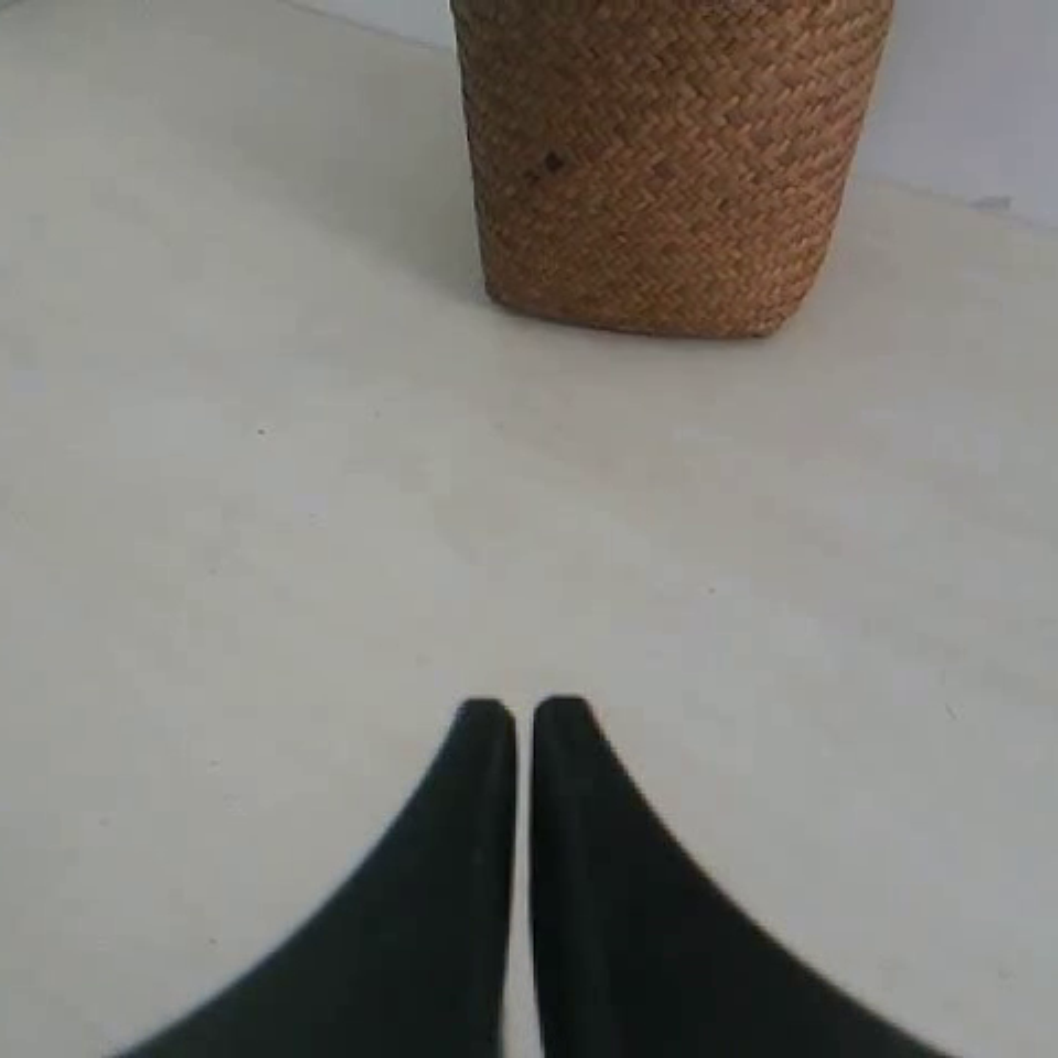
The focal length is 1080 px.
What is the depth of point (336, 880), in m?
0.371
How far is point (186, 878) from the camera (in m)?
0.375
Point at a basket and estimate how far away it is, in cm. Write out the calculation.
Position in the image: (662, 157)
Endpoints: (472, 169), (849, 169)
Size in pixels = 849 - 472 = 377 px
True size ~ 18.8 cm
Distance = focal length * true size / size in pixels = 1080 * 18.8 / 377 = 53.9 cm
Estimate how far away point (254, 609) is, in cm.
46.0
